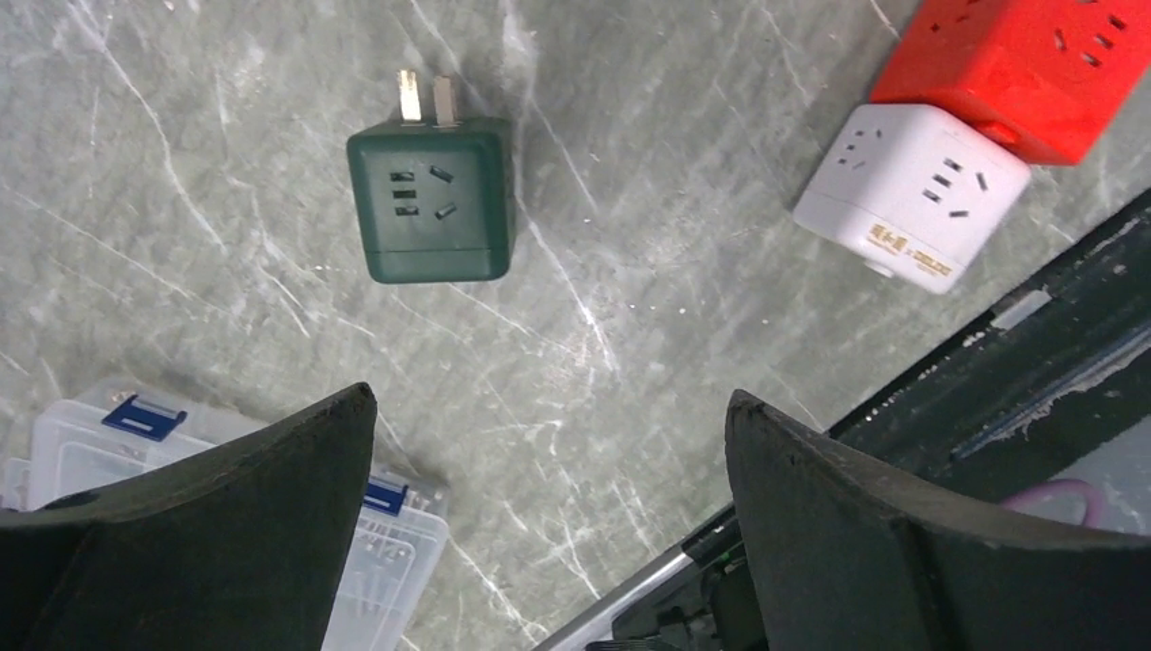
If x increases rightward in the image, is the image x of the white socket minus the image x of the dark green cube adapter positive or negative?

positive

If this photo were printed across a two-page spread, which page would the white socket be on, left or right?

right

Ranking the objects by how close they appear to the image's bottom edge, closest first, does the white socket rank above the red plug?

yes

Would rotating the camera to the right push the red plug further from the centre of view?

no

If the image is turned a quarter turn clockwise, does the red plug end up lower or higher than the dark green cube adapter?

lower

